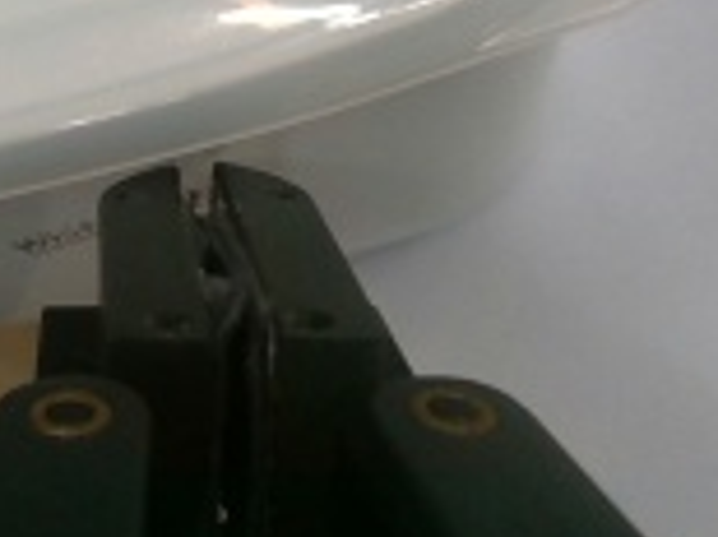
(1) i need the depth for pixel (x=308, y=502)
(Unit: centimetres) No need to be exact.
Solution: 8
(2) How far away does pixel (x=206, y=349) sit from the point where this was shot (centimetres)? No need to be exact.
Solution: 8
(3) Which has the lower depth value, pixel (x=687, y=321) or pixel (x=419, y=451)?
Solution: pixel (x=419, y=451)
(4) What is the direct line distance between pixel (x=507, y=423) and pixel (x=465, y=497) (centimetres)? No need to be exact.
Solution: 1
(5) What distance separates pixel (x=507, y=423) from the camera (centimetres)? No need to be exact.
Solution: 7
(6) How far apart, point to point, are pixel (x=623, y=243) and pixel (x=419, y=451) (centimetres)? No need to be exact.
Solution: 16
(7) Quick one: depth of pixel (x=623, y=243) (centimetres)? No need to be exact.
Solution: 22
